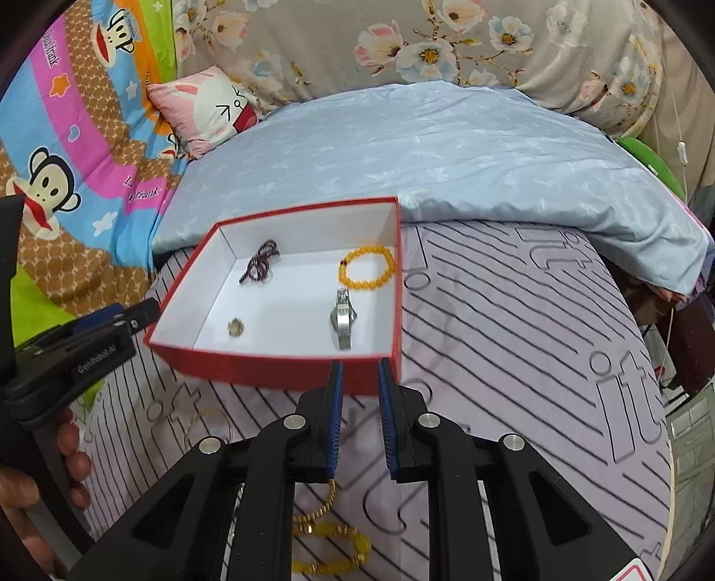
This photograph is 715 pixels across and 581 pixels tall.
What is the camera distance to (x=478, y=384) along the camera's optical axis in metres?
0.195

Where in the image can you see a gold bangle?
[207, 424]

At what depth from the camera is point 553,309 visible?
0.724 ft

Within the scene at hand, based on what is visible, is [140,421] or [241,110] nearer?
[140,421]

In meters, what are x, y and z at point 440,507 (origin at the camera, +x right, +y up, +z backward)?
(0.018, -0.045, -0.047)

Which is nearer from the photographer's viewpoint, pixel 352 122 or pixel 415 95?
pixel 352 122

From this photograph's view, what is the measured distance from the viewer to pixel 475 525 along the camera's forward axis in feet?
0.130

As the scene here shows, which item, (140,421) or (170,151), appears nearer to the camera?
(140,421)

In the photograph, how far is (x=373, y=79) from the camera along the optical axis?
2.536 feet

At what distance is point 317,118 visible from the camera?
686 millimetres

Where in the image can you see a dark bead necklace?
(260,267)

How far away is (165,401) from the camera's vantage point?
8.94 inches

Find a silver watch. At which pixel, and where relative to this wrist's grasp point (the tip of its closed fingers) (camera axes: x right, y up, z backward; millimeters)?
[342, 318], offset (-15, 21, -112)

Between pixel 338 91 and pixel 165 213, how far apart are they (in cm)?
77.7

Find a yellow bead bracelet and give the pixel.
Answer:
[367, 267]

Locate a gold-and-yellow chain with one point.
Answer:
(332, 532)

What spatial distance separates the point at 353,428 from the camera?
19.2cm

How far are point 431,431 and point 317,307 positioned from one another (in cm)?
21.4

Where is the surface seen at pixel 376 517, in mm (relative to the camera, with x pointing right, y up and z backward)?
(12, -148, -147)

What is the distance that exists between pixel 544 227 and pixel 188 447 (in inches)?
18.80

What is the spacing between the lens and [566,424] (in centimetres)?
15.4

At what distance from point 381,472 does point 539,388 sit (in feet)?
0.455

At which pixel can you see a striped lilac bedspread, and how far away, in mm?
(513, 357), 202 mm
